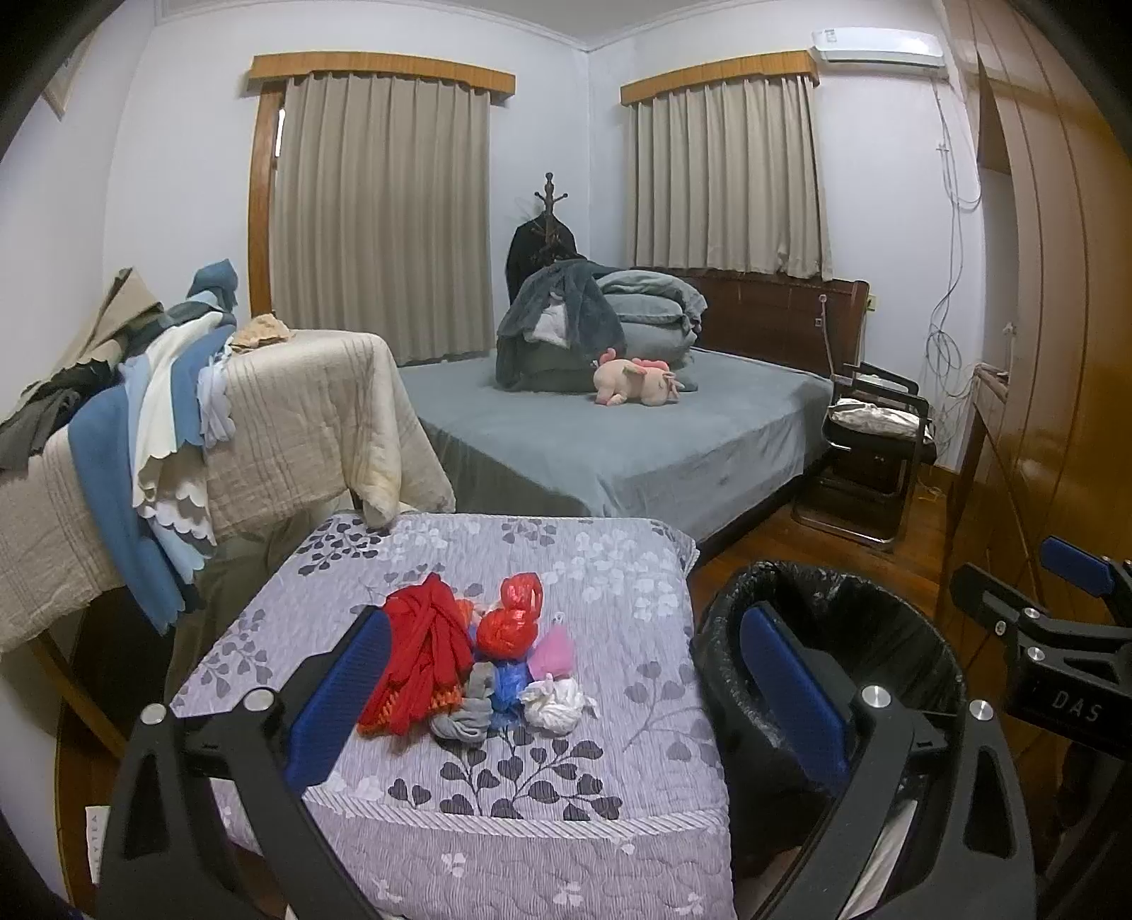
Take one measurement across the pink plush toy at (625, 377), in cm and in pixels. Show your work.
Real size ≈ 28.2 cm
Opposite edges: (594, 377), (675, 378)
Apparent size = √((675 − 594)² + (378 − 377)²) = 81 px
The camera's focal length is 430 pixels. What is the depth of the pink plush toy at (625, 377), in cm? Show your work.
Depth = focal length × real size ÷ apparent size = 430 × 28.2 ÷ 81 = 149.7 cm
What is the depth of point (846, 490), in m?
1.802
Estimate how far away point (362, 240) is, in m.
2.103
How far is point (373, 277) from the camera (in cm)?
225.4
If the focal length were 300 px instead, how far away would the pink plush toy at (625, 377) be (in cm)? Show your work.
Depth = focal length × real size ÷ apparent size = 300 × 28.2 ÷ 81 = 104.4 cm
